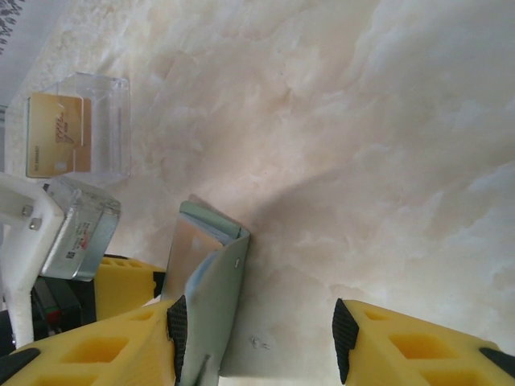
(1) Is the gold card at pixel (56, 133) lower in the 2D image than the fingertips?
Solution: no
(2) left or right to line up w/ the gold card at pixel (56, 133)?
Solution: left
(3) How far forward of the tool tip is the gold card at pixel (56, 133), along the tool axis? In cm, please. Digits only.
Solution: 24.7
